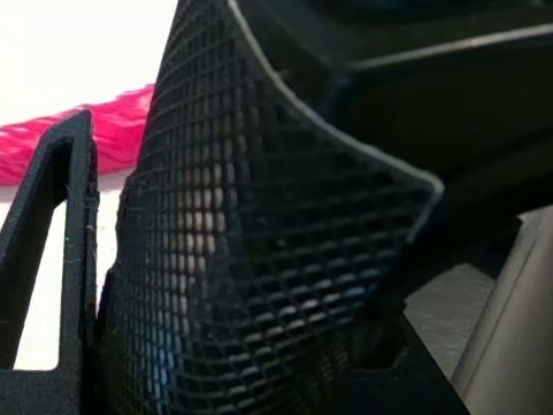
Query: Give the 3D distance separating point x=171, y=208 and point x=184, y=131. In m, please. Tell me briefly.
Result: Between point x=171, y=208 and point x=184, y=131, the distance is 0.007 meters.
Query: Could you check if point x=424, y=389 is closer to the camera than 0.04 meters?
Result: no
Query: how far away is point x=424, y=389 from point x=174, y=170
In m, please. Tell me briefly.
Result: Point x=424, y=389 lies at a distance from point x=174, y=170 of about 0.039 meters.
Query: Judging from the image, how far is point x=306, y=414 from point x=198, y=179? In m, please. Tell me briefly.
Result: The straight-line distance between point x=306, y=414 and point x=198, y=179 is 0.026 meters.
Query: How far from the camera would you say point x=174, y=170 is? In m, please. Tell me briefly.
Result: The range from the camera to point x=174, y=170 is 0.065 meters.
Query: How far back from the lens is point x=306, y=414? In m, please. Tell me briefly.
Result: The distance from the camera to point x=306, y=414 is 0.073 meters.
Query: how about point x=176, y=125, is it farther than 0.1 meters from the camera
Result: no
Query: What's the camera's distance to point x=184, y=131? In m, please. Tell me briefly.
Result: The camera sees point x=184, y=131 at a depth of 0.063 meters.
